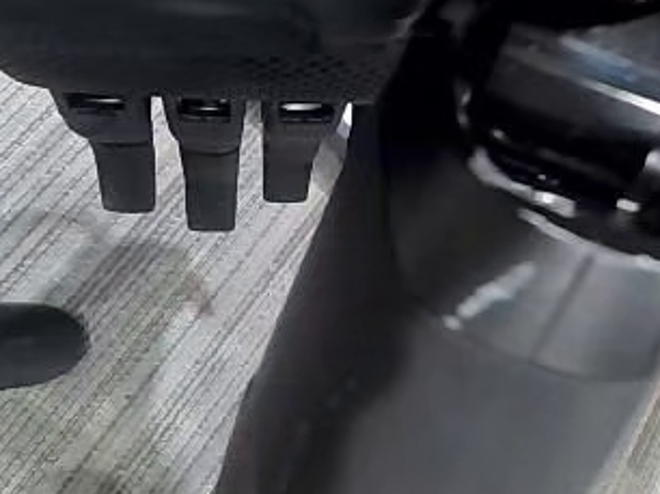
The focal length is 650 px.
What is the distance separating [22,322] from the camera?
0.487m

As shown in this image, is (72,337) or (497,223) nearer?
(497,223)

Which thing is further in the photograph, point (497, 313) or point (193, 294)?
point (193, 294)

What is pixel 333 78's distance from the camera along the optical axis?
2.97 inches

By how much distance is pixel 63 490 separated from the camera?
0.579 m

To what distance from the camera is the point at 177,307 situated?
0.624 m

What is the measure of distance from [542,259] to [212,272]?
1.951 ft

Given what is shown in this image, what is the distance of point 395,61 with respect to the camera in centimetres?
6.8

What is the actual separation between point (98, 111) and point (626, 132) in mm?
94

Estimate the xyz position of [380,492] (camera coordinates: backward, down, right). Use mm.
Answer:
(-73, 26, 5)

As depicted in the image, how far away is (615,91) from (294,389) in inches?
1.79

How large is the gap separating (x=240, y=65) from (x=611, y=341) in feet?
0.154

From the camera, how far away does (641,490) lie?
813mm

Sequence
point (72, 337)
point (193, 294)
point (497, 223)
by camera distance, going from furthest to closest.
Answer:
point (193, 294)
point (72, 337)
point (497, 223)

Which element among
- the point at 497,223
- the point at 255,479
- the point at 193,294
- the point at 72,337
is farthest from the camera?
the point at 193,294

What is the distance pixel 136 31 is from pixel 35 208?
0.574 metres

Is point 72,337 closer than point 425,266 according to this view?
No

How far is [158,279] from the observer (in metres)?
0.618

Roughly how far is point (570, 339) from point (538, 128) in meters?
0.020

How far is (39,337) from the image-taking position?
0.488m

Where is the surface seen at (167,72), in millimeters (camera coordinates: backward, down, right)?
(-75, -20, -19)

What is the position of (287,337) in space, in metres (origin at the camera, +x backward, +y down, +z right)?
(-0.081, 0.011, -0.005)

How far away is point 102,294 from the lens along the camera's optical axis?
0.597 m
